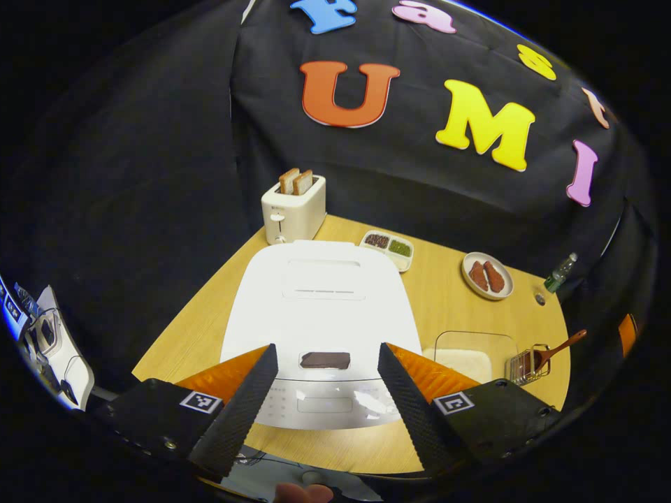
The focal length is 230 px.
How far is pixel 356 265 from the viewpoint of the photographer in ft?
1.03

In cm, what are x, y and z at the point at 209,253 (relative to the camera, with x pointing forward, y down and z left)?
(81.2, 0.7, 51.8)

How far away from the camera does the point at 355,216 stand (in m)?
0.80

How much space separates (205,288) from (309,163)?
56.4 centimetres

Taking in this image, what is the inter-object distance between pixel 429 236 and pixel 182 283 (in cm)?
99.2

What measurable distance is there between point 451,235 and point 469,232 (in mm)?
75

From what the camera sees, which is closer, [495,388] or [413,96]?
[495,388]

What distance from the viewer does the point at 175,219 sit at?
24.30 inches

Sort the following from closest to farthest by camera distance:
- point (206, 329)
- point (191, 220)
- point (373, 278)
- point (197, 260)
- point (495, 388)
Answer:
1. point (495, 388)
2. point (373, 278)
3. point (206, 329)
4. point (191, 220)
5. point (197, 260)

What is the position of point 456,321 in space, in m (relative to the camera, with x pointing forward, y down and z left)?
(0.443, 0.186, -0.282)

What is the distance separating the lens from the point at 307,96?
56.4cm

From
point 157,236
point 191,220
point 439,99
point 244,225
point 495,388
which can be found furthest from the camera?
point 244,225

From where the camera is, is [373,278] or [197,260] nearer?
[373,278]

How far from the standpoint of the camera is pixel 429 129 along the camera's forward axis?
1.832 feet

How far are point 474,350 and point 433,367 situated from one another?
14.81 inches

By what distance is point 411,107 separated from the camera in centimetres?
52.7

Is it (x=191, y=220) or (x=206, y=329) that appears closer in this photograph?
(x=206, y=329)

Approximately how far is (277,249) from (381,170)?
0.52 metres

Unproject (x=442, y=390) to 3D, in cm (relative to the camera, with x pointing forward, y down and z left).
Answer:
(8.0, 7.7, -5.2)

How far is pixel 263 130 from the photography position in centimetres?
66.3

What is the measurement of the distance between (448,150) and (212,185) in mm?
823

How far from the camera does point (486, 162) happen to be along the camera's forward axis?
556 mm

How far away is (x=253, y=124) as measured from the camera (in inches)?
25.50
